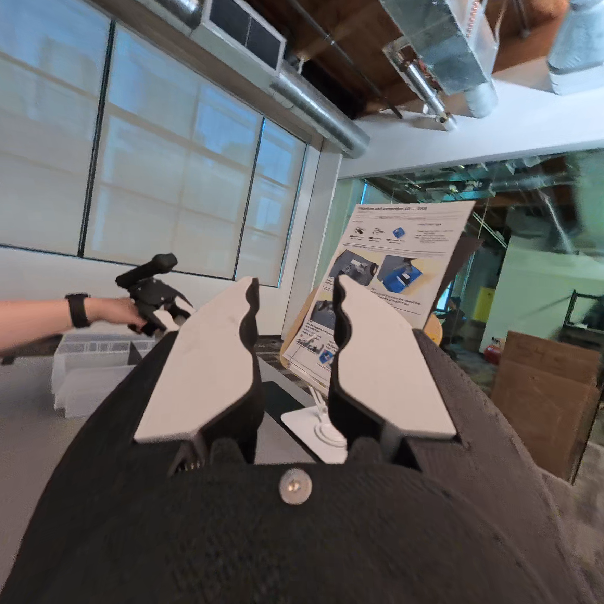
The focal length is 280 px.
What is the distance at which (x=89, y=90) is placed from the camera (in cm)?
225.6

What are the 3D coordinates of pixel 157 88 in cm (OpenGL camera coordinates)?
(-138.1, 204.5, -255.2)

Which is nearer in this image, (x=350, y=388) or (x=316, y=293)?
(x=350, y=388)

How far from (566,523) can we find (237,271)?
3.442m

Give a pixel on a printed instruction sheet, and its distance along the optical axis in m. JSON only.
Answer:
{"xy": [390, 278], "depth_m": 0.573}

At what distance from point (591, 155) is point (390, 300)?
12.581 feet

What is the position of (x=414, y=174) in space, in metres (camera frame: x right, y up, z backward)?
(1.561, 1.790, -3.811)

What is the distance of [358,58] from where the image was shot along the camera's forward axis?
2926 mm

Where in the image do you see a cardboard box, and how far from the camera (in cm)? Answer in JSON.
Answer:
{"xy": [546, 403], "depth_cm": 211.1}

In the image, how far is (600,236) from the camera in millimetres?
4885

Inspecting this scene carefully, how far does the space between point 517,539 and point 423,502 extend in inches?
0.64

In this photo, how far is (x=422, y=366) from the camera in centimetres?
8.0

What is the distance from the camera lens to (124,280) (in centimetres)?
49.6

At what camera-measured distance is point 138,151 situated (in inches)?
101.30

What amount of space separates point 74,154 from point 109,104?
0.548 metres

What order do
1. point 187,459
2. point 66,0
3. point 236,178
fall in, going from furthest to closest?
point 236,178, point 66,0, point 187,459

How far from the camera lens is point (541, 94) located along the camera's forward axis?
218.5 cm

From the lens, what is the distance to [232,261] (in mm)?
3447

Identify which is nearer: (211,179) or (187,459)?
(187,459)
